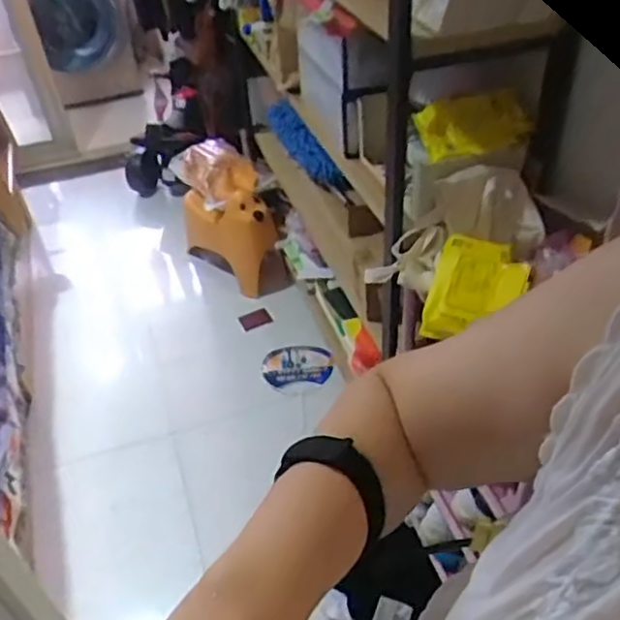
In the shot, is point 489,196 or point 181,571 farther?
point 181,571

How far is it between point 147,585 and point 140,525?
0.525 feet

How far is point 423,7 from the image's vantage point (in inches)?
40.34

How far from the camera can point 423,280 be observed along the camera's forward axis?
1114 millimetres

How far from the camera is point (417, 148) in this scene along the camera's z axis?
4.431 feet

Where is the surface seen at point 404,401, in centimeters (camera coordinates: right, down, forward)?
(5.8, 5.6, 40.2)

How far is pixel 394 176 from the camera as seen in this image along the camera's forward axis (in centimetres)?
105.1

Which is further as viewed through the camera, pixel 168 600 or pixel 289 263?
pixel 289 263

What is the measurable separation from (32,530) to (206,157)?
1.502 metres

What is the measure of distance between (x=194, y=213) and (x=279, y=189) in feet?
1.067

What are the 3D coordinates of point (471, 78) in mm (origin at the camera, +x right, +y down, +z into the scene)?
(279, -399, 1134)

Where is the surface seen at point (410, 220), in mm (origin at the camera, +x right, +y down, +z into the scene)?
(179, -160, 1172)

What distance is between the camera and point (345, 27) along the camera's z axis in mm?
1358

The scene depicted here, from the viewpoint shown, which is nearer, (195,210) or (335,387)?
(335,387)

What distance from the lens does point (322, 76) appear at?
5.580ft

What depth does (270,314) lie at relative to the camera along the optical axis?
94.78 inches

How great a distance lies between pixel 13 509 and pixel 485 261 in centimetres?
119.0

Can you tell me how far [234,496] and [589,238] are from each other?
127.3cm

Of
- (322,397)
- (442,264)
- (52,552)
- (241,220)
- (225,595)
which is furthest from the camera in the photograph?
(241,220)

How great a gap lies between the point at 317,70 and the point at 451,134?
65.8 cm

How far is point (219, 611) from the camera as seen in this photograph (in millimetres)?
277

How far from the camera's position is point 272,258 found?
2445 mm

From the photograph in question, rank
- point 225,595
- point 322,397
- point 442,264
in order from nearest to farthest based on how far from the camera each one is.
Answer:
point 225,595
point 442,264
point 322,397
